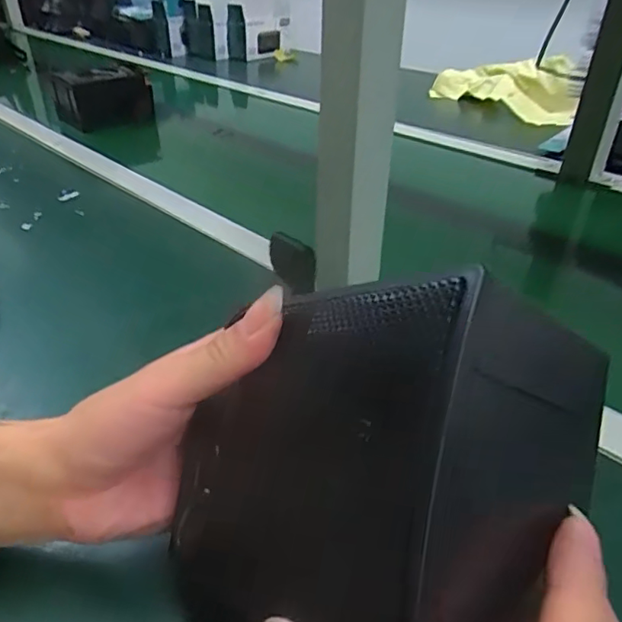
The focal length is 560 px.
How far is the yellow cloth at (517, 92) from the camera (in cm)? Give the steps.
Endpoints: (428, 91), (580, 91)
Real size ≈ 27.8 cm
Apparent size = 580 - 428 = 152 px
Distance = focal length × real size / apparent size = 560 × 27.8 / 152 = 102.4 cm
